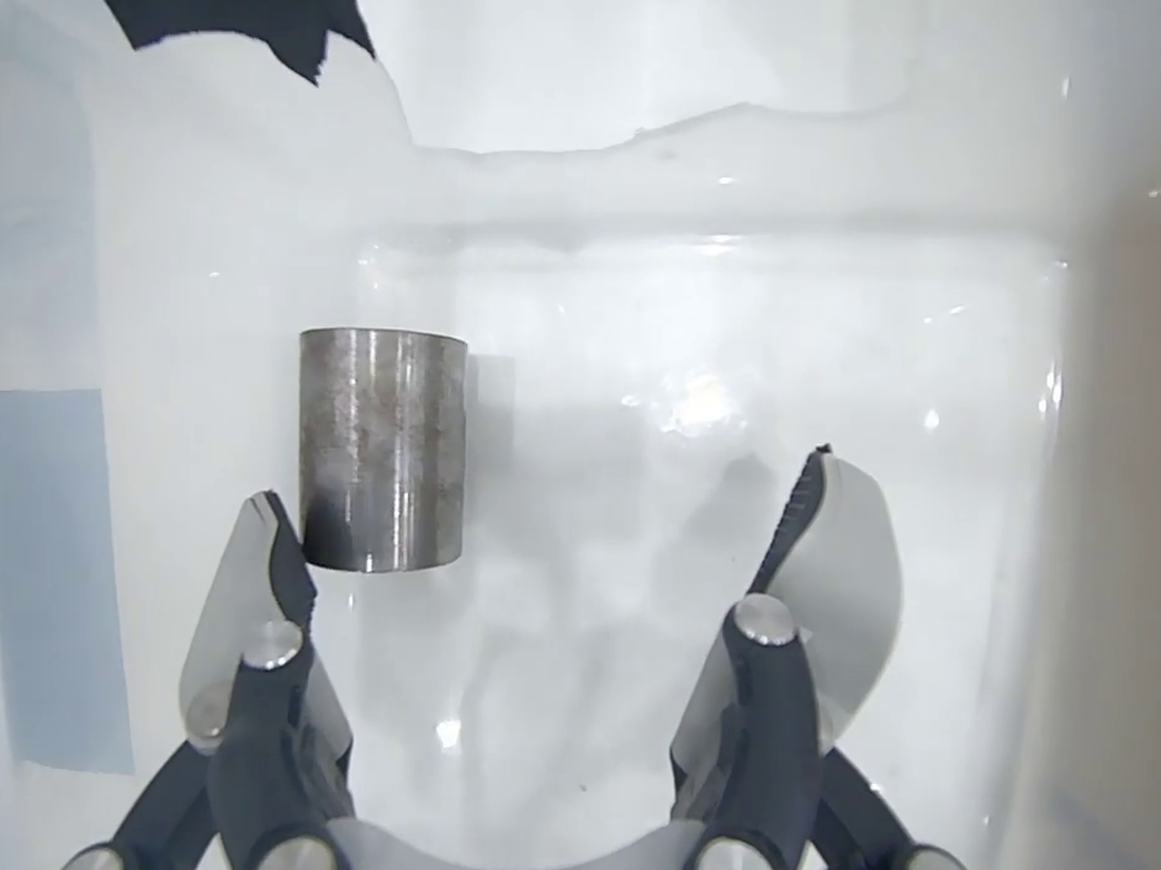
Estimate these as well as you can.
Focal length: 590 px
the metal cylinder at (x=385, y=451) end-to-end length: 2 inches
